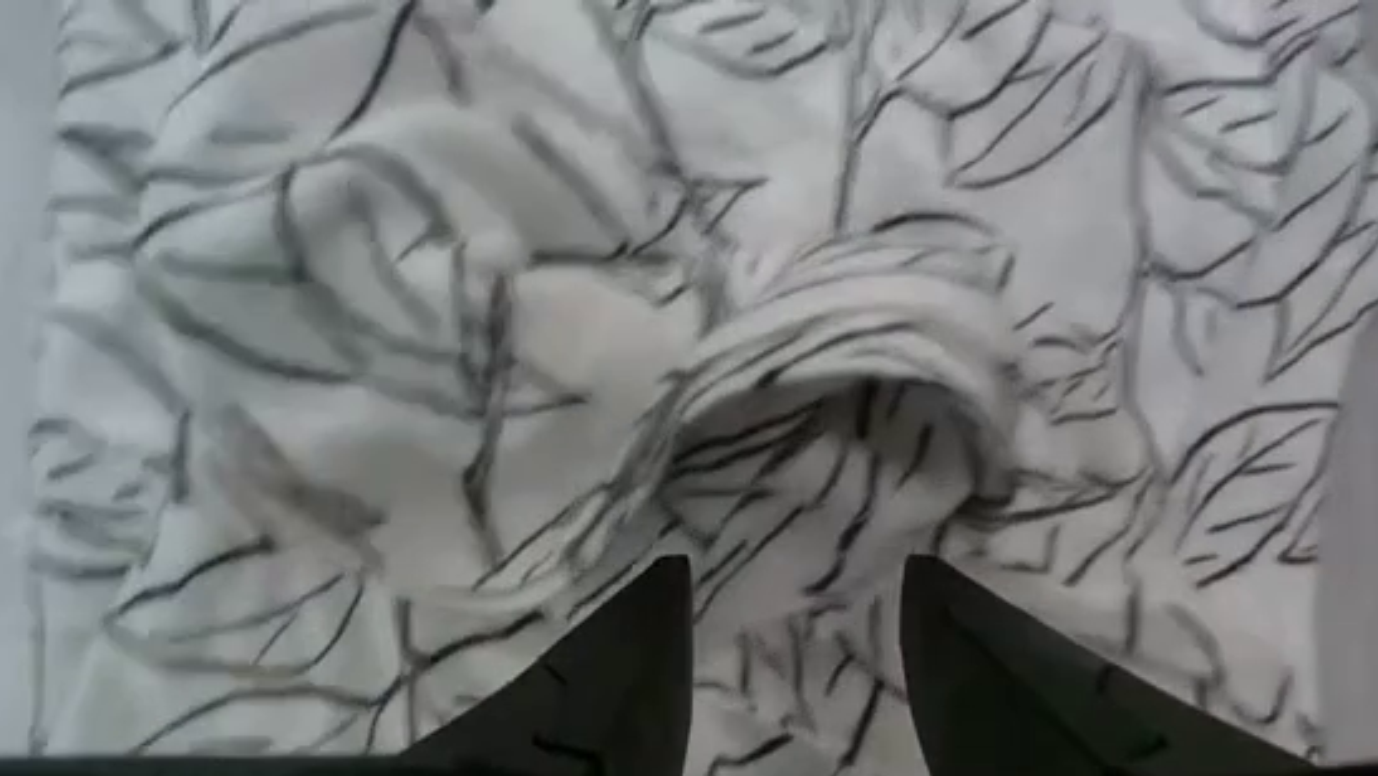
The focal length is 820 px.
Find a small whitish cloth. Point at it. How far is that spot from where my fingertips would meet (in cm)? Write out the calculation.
Where the fingertips would meet: pixel (794, 597), depth ≈ 10.9 cm
Small whitish cloth: pixel (794, 288), depth ≈ 14.6 cm
Ahead = object depth - fingertip depth = 14.6 - 10.9 = 3.7 cm
Right of the fingertips ≈ 0.4 cm
Down from the fingertips ≈ -4.9 cm
Straight-line distance = √(ahead² + right² + down²) = √(3.7² + 0.4² + (-4.9)²) = 6.2 cm
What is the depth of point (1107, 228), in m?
0.154
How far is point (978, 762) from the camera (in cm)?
7.9
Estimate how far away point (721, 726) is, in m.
0.140
